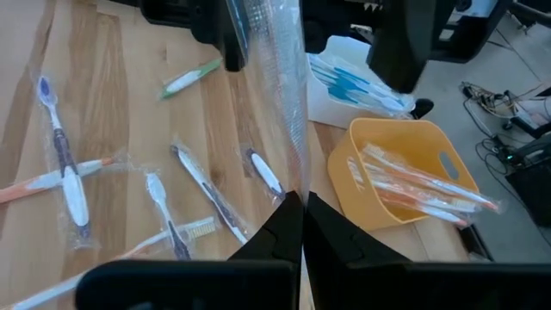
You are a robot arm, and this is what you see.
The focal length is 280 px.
The surface at (517,184) appears at a camera distance of 226.7 cm.
The image puts the surface at (203,194) at a depth of 31.5 cm.
The direct distance between the surface at (517,184) and the surface at (99,30) works out to 294.3 cm.
The depth of the surface at (461,130) is 243.7 cm.
Taking the surface at (15,255) as the reference, the surface at (99,30) is farther away by 14.5 cm.
The depth of the surface at (40,24) is 33.9 cm.
The segment joining the surface at (15,255) and the surface at (461,130) has a length of 289.4 cm.
